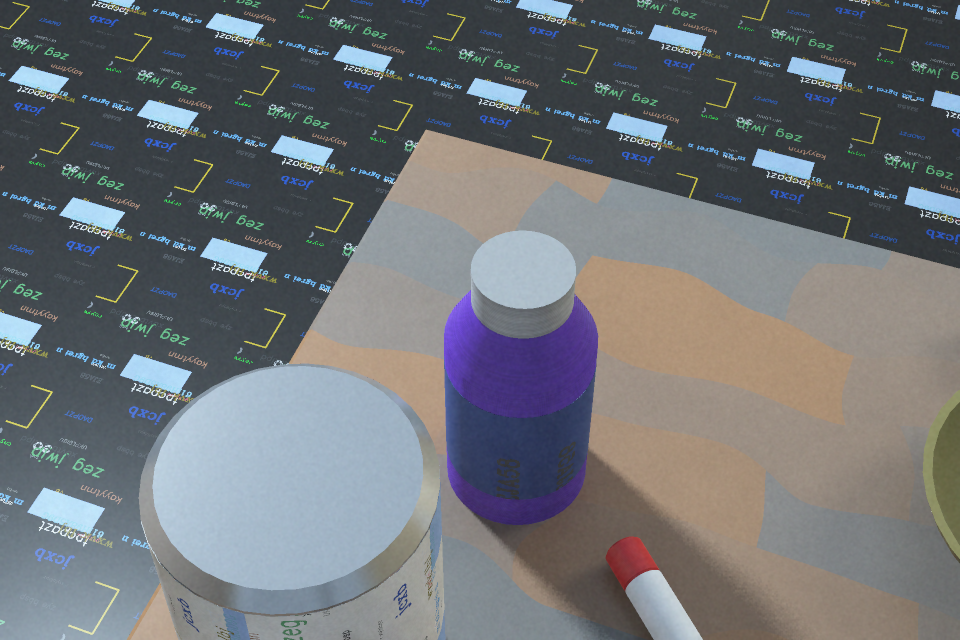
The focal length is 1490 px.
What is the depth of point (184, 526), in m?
0.35
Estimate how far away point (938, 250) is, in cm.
152.7
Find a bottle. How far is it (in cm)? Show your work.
Position in the image: (519, 381)
Edge pixels: (445, 378), (594, 378)
Size in the image = 594 - 445 = 149 px
Real size ≈ 4.4 cm
Depth = focal length · real size / size in the image = 1490 · 4.4 / 149 = 44.0 cm
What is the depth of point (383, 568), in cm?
35.1
